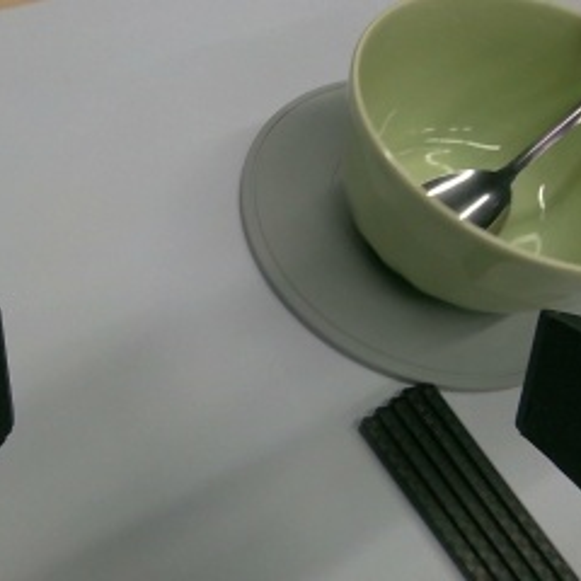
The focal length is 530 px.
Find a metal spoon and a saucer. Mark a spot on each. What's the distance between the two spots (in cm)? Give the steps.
Metal spoon: at (473, 190), depth ≈ 19.3 cm
Saucer: at (427, 342), depth ≈ 19.4 cm
Difference across the image ≈ 5.9 cm
Depth difference = 19.4 − 19.3 = 0.1 cm
Total distance = √(difference across the image² + depth difference²) = √(5.9² + 0.1²) = 5.9 cm
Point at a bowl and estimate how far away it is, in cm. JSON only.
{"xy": [473, 71], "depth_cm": 21.0}
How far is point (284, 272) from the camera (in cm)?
20.3
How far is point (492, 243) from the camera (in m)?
0.138
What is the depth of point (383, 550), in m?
0.163
